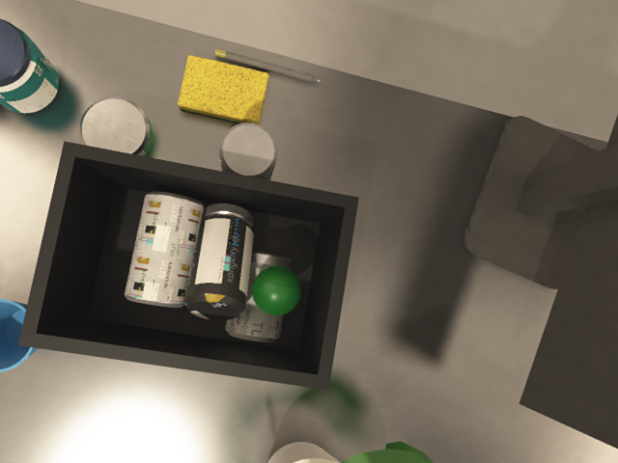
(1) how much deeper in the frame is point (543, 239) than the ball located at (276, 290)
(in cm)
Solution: Around 17.5 centimetres
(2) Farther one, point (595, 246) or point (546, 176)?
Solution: Point (546, 176)
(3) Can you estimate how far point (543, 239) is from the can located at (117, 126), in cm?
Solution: Around 60.1 centimetres
